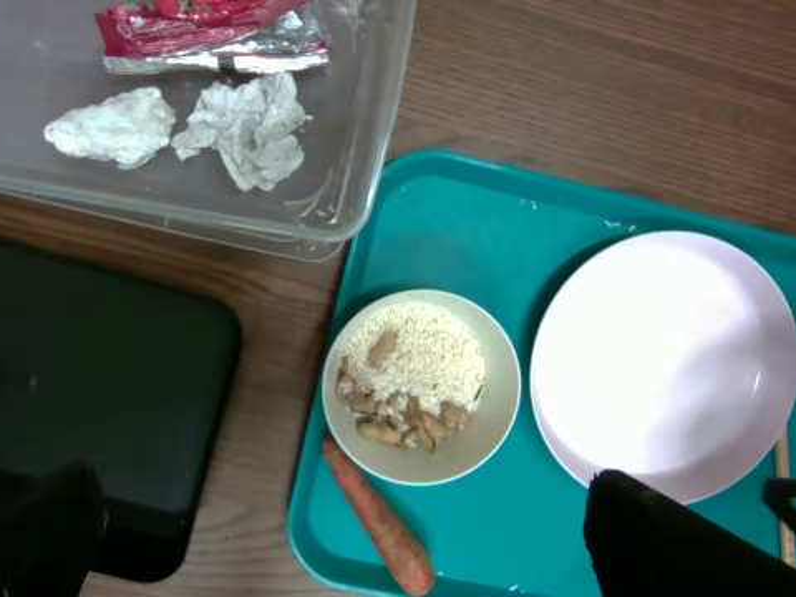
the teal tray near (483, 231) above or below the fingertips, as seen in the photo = Above.
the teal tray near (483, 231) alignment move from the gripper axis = 9.2 cm right, then 4.6 cm down.
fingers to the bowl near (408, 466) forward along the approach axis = 18.7 cm.
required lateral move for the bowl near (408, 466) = Right.
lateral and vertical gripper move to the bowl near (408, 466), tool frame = 3.9 cm right, then 17.1 cm down.
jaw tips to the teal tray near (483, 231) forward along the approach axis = 27.5 cm.
